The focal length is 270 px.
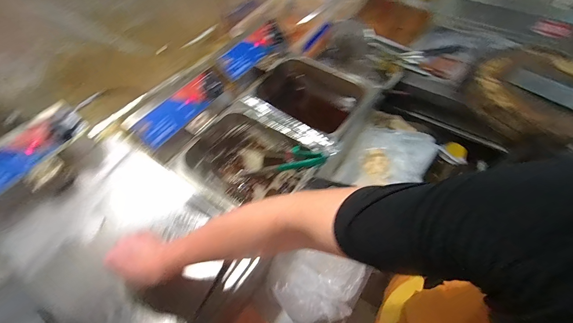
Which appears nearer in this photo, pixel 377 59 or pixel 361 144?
pixel 361 144

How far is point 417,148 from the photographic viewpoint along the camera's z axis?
0.844m

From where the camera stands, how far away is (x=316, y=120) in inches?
40.89

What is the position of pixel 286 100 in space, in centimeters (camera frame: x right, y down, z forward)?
(-0.1, -23.0, 104.2)

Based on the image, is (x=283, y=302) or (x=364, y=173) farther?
(x=364, y=173)

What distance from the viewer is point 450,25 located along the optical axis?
1.255 meters

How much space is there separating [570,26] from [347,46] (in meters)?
0.761

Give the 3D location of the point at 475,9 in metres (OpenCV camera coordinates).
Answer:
(0.787, -0.635, 1.142)

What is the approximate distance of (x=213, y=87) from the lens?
0.754 meters

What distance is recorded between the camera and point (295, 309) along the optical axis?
633mm

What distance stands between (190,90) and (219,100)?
0.086m

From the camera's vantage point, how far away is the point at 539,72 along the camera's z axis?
884mm

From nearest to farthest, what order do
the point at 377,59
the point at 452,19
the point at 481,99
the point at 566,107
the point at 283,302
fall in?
1. the point at 283,302
2. the point at 566,107
3. the point at 481,99
4. the point at 377,59
5. the point at 452,19

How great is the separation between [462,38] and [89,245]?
1569mm

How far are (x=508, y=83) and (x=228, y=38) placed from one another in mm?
995

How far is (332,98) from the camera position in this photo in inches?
36.87

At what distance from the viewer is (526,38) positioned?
3.600 feet

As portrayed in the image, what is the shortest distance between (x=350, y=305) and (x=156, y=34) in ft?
3.188

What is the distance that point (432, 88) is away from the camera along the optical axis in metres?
1.044

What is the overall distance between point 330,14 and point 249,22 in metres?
0.401

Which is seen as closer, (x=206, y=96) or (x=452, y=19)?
(x=206, y=96)

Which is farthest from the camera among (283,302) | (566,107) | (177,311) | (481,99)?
(481,99)

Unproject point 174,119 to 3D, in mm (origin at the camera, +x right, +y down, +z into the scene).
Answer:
(-283, -107, 694)
